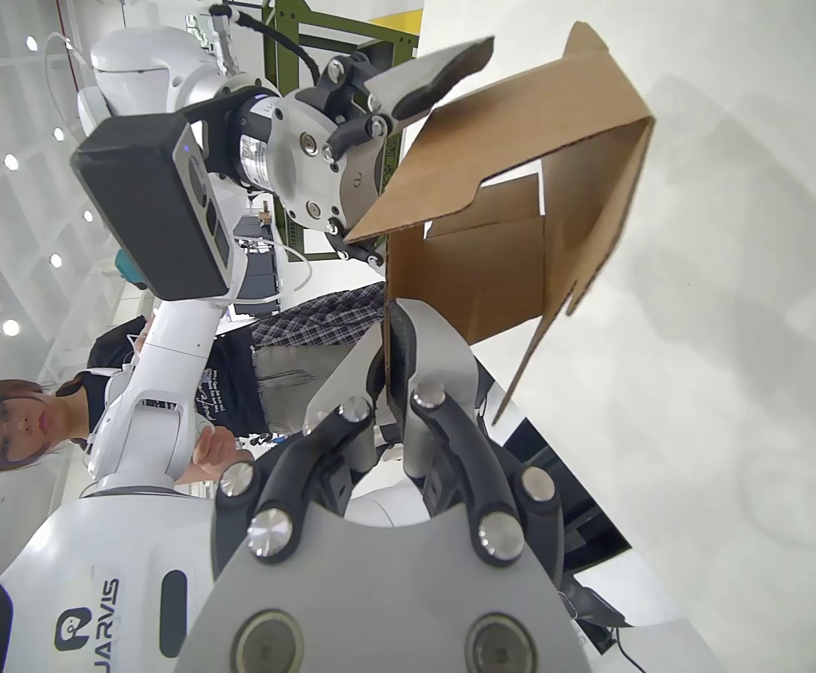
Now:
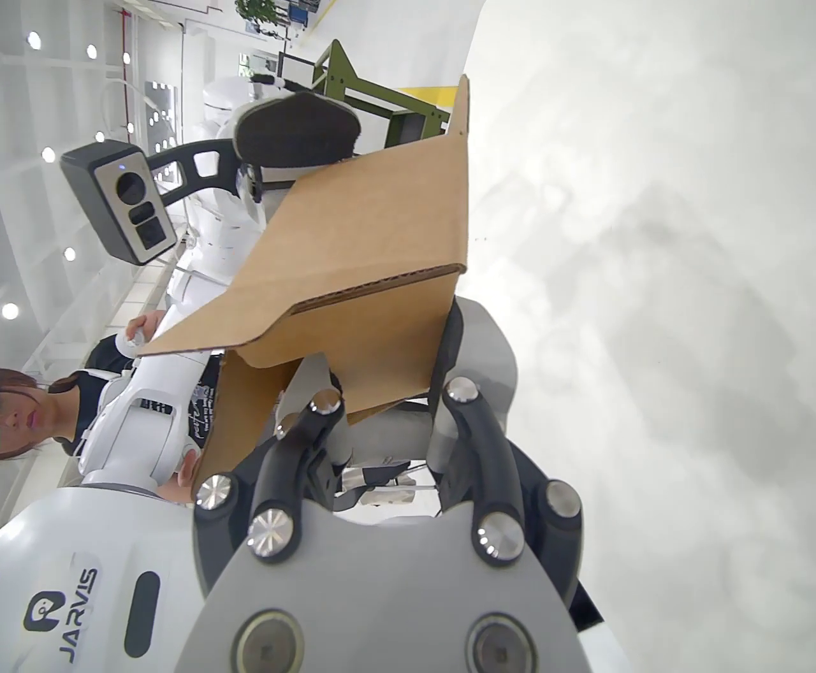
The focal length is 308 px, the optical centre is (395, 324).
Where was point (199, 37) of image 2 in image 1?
[139, 6]
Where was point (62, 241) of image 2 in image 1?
[45, 249]
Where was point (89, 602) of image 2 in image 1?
[116, 613]
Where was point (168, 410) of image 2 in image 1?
[175, 407]
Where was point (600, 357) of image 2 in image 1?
[621, 289]
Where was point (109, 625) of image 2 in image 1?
[141, 631]
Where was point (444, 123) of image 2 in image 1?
[415, 51]
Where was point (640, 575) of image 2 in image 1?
[676, 512]
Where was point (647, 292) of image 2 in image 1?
[672, 207]
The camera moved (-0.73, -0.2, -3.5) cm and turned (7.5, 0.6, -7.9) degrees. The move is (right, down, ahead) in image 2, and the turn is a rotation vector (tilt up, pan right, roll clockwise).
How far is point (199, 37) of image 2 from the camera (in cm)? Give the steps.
In image 1: (139, 6)
Lens distortion: too large to triangulate
Depth ~ 446.6 cm
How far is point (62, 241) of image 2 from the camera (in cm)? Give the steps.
In image 1: (45, 249)
Lens distortion: too large to triangulate
Depth ~ 410.6 cm
